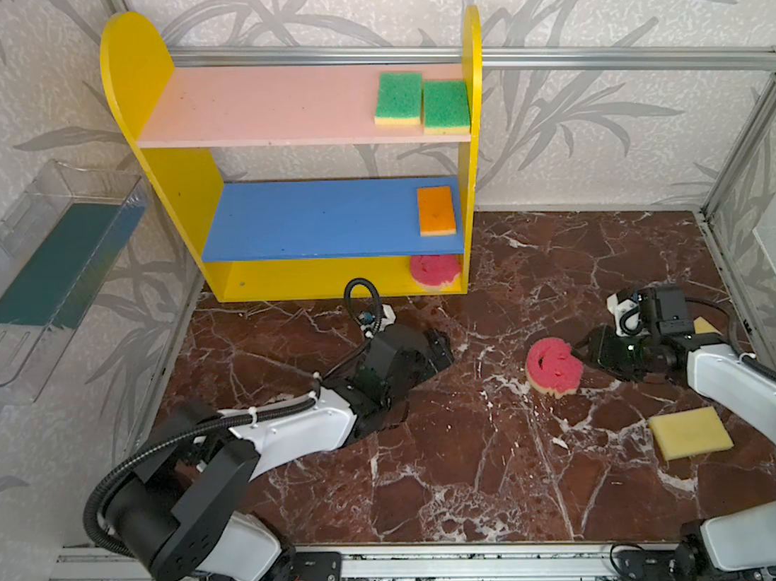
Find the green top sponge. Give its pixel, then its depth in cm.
(398, 102), 79.0 cm
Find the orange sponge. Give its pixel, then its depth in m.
(436, 203), 1.031 m
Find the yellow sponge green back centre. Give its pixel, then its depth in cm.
(446, 104), 78.7 cm
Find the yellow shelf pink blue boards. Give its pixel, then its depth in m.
(253, 241), 0.980 m
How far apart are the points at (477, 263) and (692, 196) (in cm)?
56.1
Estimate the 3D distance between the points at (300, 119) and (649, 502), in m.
0.815
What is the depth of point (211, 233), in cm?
101.1
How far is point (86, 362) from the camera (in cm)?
84.6
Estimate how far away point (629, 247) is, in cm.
117.1
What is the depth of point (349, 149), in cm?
115.2
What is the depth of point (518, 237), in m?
1.188
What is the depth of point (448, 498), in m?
0.828
